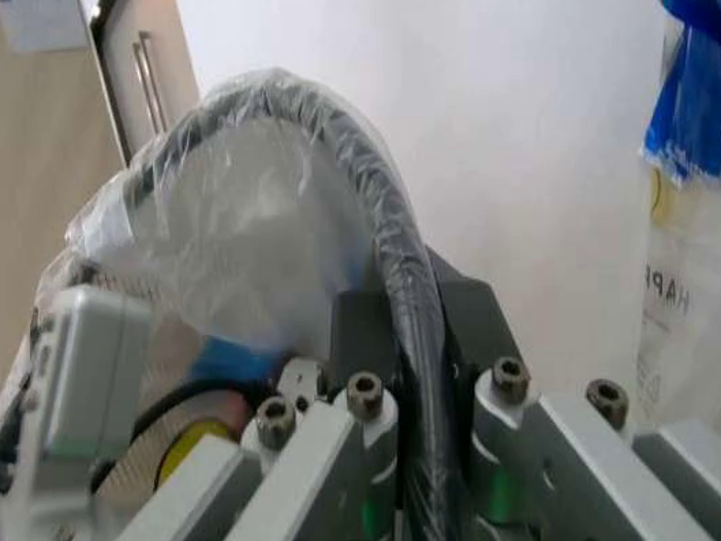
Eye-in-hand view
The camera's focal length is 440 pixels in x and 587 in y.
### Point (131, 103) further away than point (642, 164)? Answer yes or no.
yes

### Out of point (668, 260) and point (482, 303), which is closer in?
point (482, 303)

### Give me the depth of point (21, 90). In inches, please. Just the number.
71

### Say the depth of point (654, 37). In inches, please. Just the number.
15

